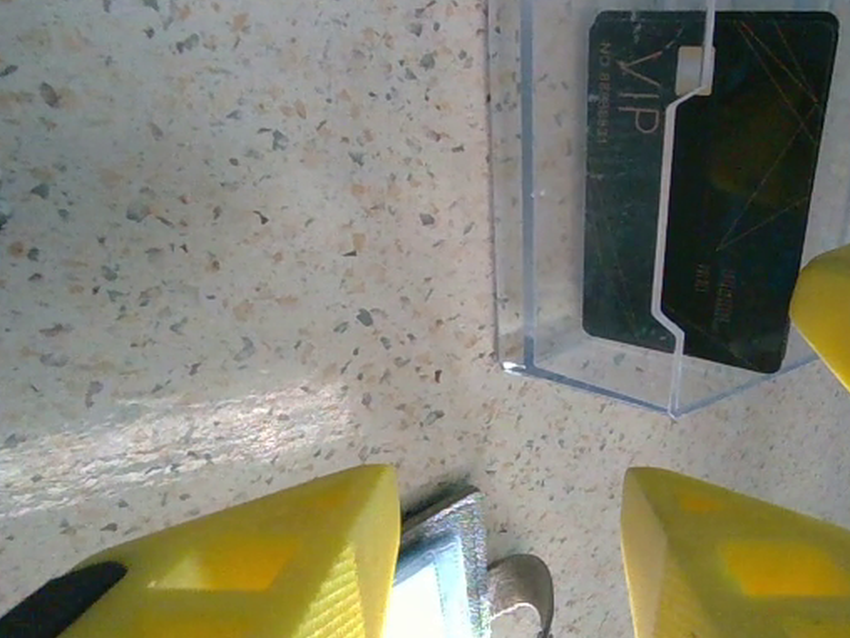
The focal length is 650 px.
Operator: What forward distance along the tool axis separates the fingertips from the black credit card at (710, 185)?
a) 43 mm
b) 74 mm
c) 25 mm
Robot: b
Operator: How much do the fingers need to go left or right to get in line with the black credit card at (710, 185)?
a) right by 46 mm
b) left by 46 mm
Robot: a
